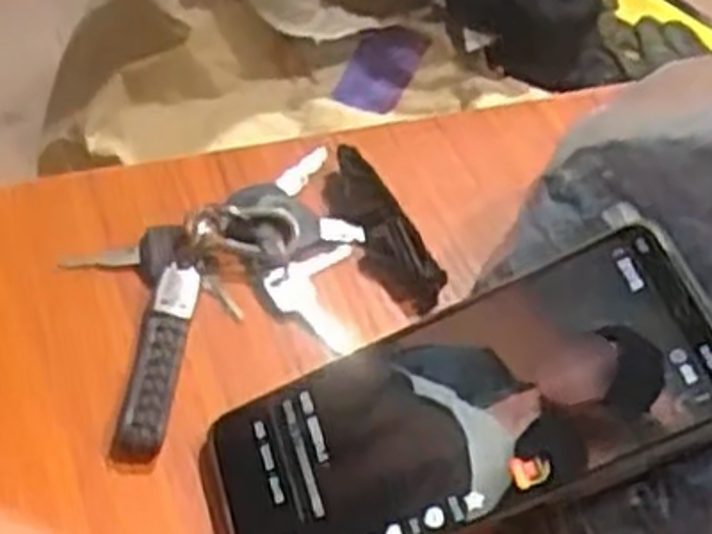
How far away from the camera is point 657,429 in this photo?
0.354 m

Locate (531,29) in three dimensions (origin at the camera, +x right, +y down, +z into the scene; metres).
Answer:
(0.142, -0.195, 0.979)

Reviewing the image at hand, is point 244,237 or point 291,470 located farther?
point 244,237

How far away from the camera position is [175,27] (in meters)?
0.845

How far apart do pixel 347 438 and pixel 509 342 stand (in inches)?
2.42

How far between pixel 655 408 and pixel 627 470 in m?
0.020

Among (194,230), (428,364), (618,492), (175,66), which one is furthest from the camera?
(175,66)

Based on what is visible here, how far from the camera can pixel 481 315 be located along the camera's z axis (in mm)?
396

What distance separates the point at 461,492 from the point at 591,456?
1.57 inches

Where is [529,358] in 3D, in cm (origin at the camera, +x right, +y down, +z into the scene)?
(5.5, 2.9, 38.0)

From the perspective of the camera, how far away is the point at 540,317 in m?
0.385

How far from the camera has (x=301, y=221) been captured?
1.590 feet

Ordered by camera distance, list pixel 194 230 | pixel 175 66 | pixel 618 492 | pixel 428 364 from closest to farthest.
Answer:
pixel 618 492 → pixel 428 364 → pixel 194 230 → pixel 175 66

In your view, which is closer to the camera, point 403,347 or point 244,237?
point 403,347

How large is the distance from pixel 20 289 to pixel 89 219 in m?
0.040

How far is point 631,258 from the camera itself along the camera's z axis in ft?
1.262

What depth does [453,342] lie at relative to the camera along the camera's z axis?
1.293 ft

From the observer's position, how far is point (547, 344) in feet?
1.245

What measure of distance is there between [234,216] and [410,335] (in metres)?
0.105

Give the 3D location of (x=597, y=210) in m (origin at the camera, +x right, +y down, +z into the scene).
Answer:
(0.082, -0.019, 0.413)

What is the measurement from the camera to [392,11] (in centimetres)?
96.8

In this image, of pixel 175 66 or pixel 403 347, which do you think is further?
pixel 175 66

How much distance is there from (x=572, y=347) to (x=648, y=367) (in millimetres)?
24
